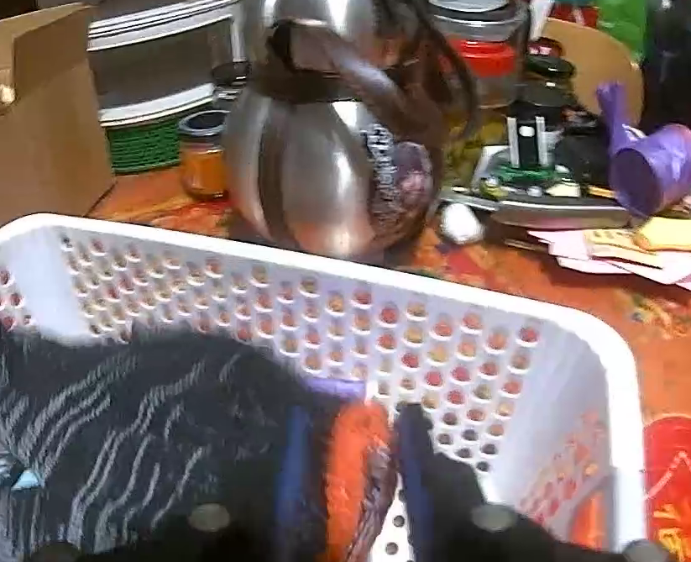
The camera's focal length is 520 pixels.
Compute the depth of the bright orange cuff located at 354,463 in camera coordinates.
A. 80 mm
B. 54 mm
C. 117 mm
C. 117 mm

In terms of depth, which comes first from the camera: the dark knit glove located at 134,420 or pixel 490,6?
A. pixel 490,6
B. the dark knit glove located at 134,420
B. the dark knit glove located at 134,420

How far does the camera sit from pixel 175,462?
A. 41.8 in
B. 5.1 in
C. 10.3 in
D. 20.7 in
B. 5.1 in

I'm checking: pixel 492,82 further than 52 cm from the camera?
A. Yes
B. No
B. No

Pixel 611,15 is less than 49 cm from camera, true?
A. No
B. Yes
A. No

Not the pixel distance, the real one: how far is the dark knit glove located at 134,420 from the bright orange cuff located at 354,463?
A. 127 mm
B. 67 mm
B. 67 mm

